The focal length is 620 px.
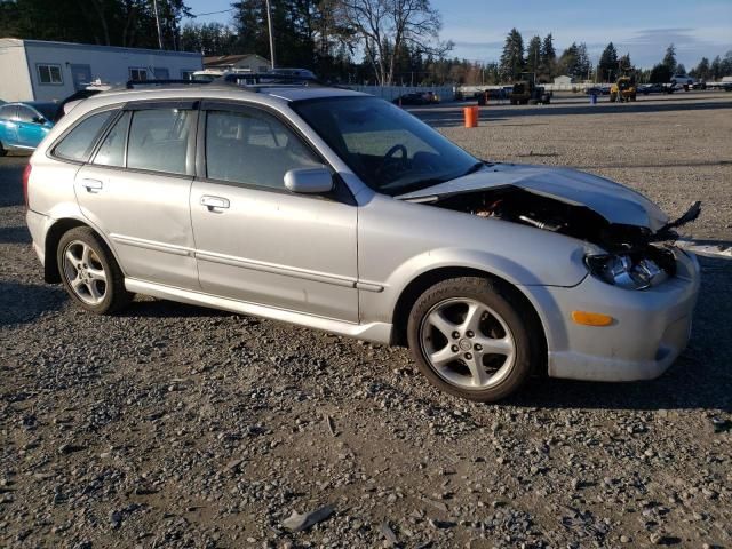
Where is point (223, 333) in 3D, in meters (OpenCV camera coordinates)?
(-1.05, 0.43, 4.57)

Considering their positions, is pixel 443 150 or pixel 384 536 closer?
pixel 384 536

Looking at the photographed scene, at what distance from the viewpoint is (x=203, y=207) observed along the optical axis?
409 centimetres

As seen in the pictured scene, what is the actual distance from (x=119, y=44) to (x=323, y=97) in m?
62.1

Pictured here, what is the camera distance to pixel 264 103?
400 centimetres

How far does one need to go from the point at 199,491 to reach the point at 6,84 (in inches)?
1311

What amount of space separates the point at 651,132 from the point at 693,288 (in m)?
19.9

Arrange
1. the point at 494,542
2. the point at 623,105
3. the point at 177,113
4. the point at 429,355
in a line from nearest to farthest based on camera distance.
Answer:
the point at 494,542, the point at 429,355, the point at 177,113, the point at 623,105

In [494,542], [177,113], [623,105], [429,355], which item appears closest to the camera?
[494,542]

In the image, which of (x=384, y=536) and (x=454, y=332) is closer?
(x=384, y=536)

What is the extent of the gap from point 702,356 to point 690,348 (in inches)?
4.9

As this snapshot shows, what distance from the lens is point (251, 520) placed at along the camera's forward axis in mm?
2600

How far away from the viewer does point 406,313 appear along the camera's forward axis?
12.1ft

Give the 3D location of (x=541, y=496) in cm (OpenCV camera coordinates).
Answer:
(77, 98, 273)

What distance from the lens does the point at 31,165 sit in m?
5.10

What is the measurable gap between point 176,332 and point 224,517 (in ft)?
7.39

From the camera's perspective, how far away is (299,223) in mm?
3752

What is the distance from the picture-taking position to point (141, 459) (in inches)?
120

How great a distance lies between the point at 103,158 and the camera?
4.67 m

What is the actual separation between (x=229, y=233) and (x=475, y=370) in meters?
1.79

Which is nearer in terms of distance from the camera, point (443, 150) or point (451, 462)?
point (451, 462)

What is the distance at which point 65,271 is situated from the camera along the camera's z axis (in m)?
5.05

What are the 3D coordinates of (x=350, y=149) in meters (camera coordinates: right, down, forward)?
(-0.10, -0.79, 3.94)
